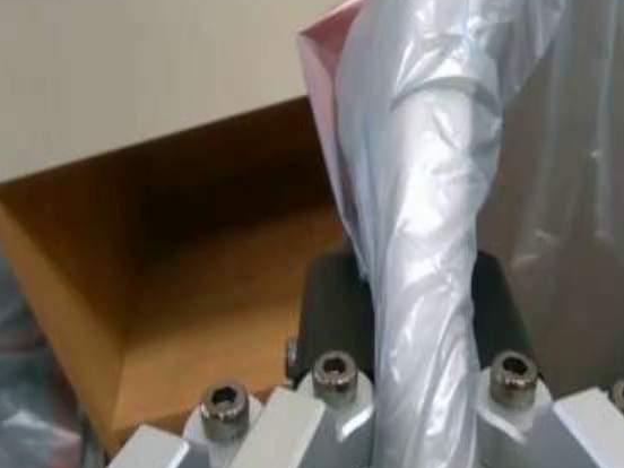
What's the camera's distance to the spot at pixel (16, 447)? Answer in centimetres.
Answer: 44.0
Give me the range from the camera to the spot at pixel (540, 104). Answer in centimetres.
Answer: 14.1
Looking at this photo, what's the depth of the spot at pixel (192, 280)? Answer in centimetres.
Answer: 59.7
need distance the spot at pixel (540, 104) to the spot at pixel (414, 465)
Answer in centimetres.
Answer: 8.6
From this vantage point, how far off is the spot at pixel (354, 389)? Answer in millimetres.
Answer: 97
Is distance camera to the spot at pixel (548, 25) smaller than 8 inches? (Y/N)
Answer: Y
